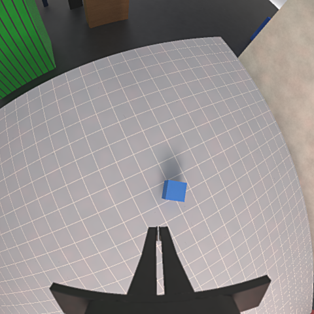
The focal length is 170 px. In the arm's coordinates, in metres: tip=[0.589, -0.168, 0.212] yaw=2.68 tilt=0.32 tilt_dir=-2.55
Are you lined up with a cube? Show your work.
Cube: at (174, 190)
Going straight down, the gripper lands at: (145, 211)
Offset right in the picture: about 0.039 m
Offset up in the picture: about 0.032 m
Picture right, in the arm's axes = (cos(yaw), sin(yaw)) = (cos(2.68), sin(2.68)) = (-0.895, 0.445)
Picture up, in the arm's axes = (-sin(yaw), cos(yaw)) = (-0.445, -0.895)
Move = offset right * picture right + offset up * picture up = 0.039 * (-0.895, 0.445) + 0.032 * (-0.445, -0.895) = (-0.049, -0.011) m
Target = tip + move = (0.589, -0.168) + (-0.049, -0.011) = (0.540, -0.179) m
Length of the move = sqrt((-0.049)^2 + (-0.011)^2) = 0.050 m
Lined up (within 0.02 m)? 0.050 >= 0.02, so no
